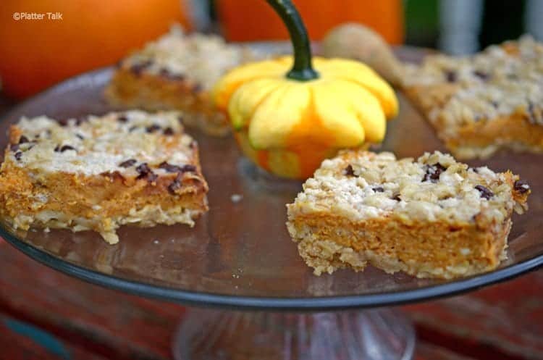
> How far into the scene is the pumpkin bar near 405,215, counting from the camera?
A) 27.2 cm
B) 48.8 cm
A) 27.2 cm
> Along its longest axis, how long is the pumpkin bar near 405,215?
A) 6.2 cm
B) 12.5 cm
A) 6.2 cm
